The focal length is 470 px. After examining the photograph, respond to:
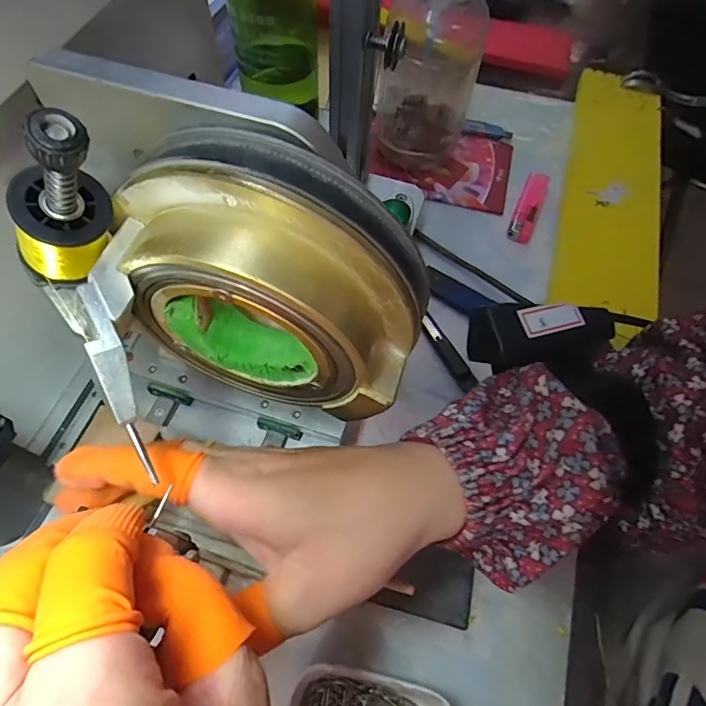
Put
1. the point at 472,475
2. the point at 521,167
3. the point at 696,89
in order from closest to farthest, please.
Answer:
the point at 472,475 < the point at 521,167 < the point at 696,89

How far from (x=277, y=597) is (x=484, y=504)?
3.18 inches

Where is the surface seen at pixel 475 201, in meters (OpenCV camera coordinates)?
(0.107, -0.133, 0.415)

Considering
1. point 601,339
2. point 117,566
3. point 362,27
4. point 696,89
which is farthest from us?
point 696,89

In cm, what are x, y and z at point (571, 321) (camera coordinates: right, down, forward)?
(10.9, -1.6, 23.7)

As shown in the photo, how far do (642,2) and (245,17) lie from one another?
0.542 meters

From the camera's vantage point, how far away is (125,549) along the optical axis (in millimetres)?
110

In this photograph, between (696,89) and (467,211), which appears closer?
(467,211)

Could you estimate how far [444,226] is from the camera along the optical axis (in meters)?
0.398

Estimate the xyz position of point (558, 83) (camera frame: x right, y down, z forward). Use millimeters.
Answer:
(208, -272, 480)

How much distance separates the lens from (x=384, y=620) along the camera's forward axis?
263 mm

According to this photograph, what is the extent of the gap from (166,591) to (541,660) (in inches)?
9.03

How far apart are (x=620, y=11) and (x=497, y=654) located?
2.100 feet

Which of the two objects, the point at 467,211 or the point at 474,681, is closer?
the point at 474,681

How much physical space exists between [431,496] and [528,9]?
62.3 cm

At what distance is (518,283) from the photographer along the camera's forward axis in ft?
1.284

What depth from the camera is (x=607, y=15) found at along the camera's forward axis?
1.771 feet

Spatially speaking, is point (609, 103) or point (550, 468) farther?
point (609, 103)

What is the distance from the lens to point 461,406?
0.206 m

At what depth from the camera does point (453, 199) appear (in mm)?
414

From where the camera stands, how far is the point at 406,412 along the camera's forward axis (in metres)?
0.322

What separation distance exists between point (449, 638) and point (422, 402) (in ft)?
0.458

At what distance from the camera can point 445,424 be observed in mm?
200
